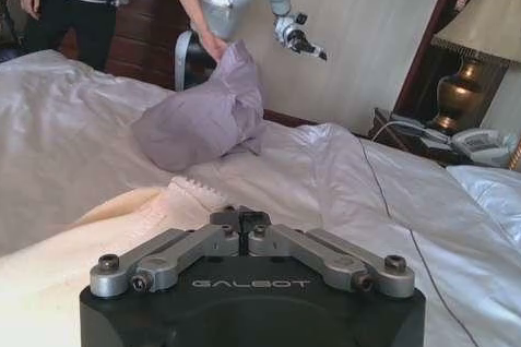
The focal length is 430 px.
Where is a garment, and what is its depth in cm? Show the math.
Pixel: (93, 20)
Edges: (41, 17), (111, 36)
Apparent size = sqrt((111 - 41)**2 + (36 - 17)**2) = 73 px
Physical size ~ 30.5 cm
Depth = focal length * physical size / apparent size = 430 * 30.5 / 73 = 179.7 cm
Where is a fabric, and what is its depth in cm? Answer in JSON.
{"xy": [194, 142], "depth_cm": 123.1}
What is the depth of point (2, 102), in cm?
114.5
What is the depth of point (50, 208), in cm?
77.1
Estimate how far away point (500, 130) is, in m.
2.130
